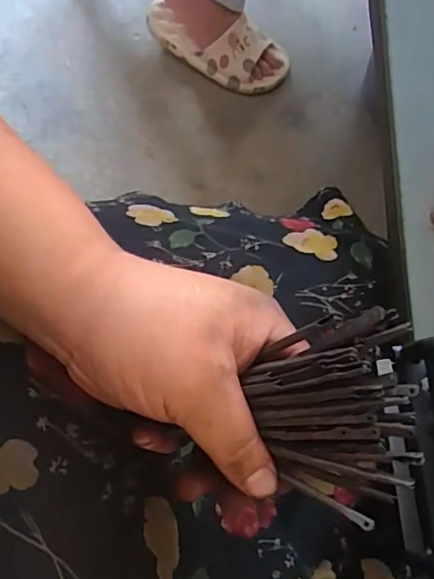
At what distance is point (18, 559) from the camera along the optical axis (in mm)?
209

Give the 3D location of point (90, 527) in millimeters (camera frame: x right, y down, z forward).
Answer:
(-56, 105, 233)

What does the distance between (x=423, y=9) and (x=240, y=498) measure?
1.112 feet

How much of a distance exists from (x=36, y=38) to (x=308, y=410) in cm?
94.4

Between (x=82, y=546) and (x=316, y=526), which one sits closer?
(x=82, y=546)

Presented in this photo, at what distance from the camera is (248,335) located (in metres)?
0.22

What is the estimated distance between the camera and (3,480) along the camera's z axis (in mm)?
217

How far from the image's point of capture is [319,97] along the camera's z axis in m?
0.95

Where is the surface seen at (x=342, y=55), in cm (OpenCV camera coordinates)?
(22.0, -40.6, 98.8)

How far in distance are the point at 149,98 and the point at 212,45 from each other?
0.434ft

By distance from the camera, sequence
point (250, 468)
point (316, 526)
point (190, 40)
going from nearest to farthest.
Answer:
point (250, 468) → point (316, 526) → point (190, 40)

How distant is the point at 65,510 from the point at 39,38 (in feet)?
3.04

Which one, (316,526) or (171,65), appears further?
(171,65)

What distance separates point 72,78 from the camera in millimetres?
955

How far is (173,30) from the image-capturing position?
3.005 feet

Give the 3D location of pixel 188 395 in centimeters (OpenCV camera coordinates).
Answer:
(-1.1, 4.0, 20.1)

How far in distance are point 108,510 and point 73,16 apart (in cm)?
94.2

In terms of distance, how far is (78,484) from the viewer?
237mm

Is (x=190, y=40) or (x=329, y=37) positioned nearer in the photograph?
(x=190, y=40)

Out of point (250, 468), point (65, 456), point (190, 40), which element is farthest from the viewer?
point (190, 40)

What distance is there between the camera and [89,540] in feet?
0.76

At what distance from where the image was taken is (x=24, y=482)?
222 mm
